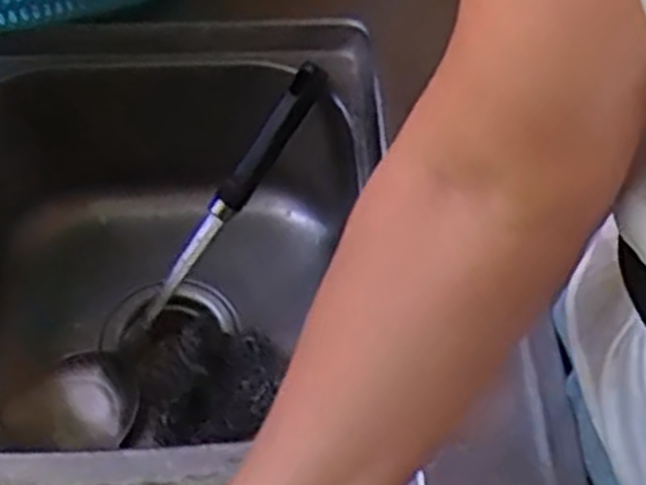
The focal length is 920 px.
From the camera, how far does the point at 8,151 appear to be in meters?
0.711

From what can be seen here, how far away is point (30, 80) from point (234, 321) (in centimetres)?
24.3

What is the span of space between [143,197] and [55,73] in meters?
0.143

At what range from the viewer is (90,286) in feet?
2.604

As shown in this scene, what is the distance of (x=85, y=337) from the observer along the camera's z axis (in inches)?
29.85

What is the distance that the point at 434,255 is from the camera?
359mm

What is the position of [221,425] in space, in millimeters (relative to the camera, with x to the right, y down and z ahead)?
(-77, 138, 700)

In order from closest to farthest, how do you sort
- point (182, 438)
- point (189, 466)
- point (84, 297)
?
point (189, 466) < point (182, 438) < point (84, 297)

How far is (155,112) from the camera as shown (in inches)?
29.49

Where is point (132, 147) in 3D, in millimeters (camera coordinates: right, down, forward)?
(-157, -78, 765)

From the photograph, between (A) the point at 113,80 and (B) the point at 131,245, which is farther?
(B) the point at 131,245

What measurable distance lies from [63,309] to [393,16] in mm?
372

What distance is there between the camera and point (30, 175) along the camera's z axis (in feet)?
2.411

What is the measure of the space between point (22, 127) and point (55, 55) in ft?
0.194

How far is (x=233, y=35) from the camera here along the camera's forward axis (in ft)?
2.265

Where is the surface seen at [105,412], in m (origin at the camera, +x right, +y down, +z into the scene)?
(-0.165, 0.130, 0.707)

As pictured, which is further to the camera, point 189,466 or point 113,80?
point 113,80

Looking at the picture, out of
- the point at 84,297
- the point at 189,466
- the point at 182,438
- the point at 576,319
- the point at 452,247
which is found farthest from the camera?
the point at 84,297

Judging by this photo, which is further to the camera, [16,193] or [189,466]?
[16,193]

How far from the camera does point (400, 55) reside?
2.599ft

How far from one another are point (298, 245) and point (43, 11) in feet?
0.920

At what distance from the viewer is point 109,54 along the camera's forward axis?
0.704m

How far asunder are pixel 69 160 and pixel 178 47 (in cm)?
13.4
